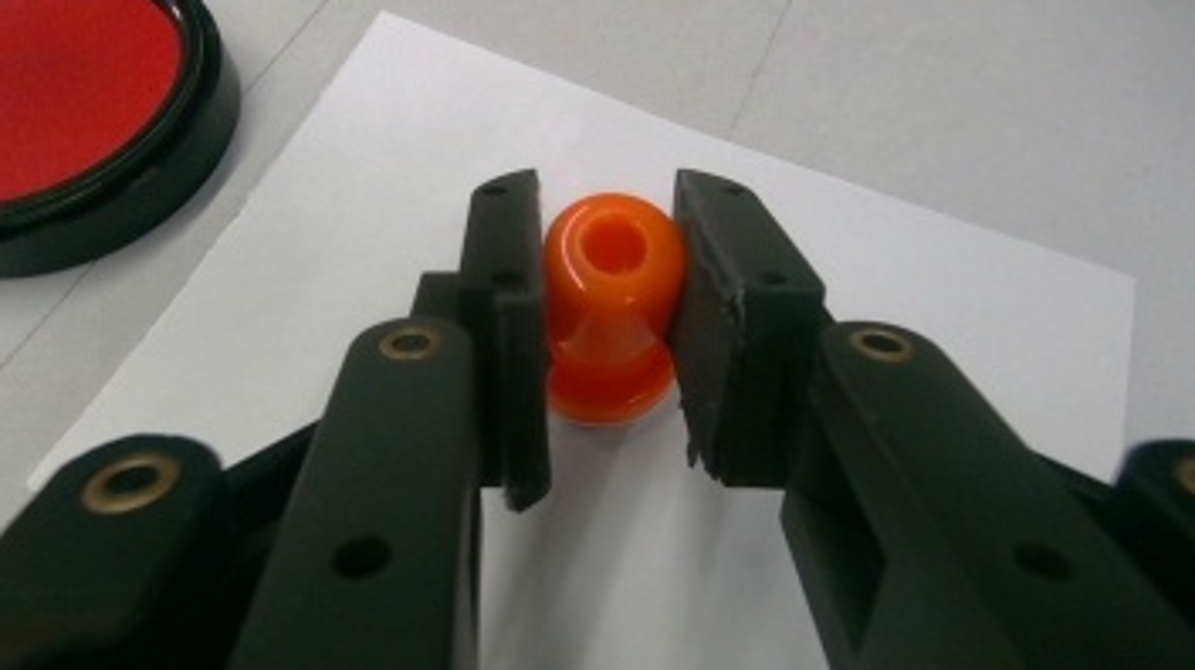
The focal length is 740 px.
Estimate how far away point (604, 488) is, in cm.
10.7
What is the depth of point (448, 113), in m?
0.141
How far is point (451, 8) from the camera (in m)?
0.156
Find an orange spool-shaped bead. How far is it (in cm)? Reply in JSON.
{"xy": [611, 241], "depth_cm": 9.6}
